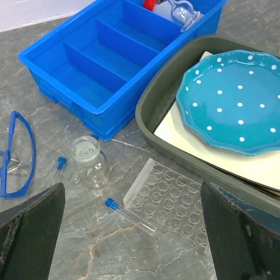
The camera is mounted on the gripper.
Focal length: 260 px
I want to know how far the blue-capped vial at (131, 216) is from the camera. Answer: Close to 370 mm.
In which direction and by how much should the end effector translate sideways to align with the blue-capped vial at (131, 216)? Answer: That's 5 mm left.
